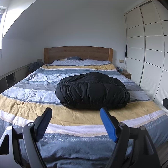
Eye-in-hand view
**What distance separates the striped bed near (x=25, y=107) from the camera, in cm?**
44 centimetres

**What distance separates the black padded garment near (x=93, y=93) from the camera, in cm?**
48 centimetres

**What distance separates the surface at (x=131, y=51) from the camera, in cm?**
168 centimetres

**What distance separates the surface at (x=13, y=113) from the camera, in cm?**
35 centimetres

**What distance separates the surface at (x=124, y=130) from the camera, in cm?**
7 centimetres

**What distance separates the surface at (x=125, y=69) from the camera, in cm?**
207 centimetres

